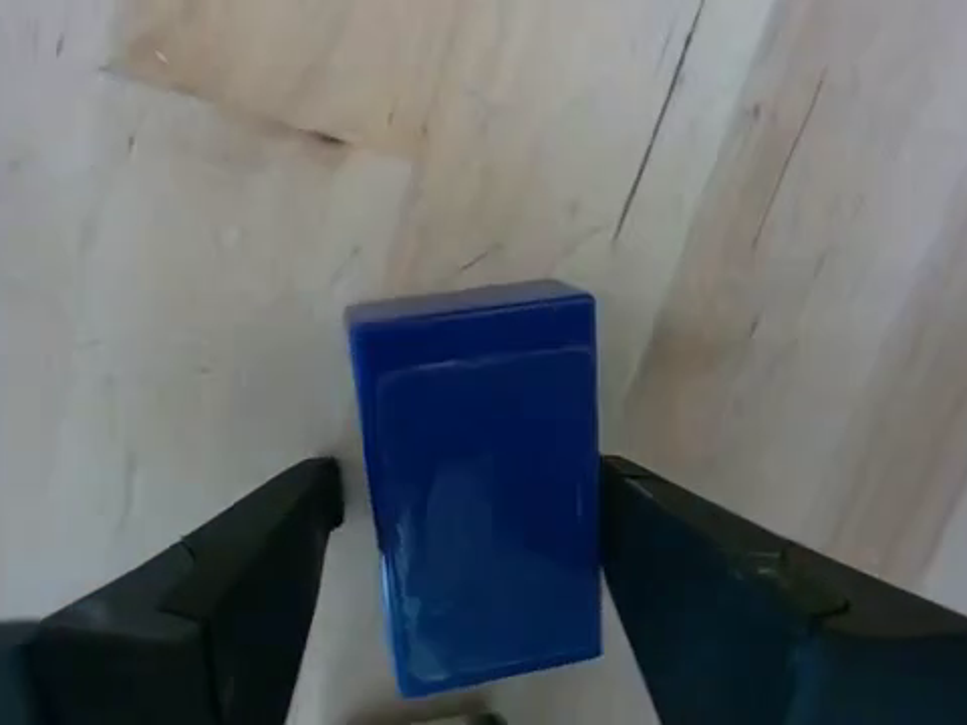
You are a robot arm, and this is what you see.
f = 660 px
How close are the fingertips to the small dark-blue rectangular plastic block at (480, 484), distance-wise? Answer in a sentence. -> From the end effector fingertips to the small dark-blue rectangular plastic block at (480, 484) it is 25 millimeters.
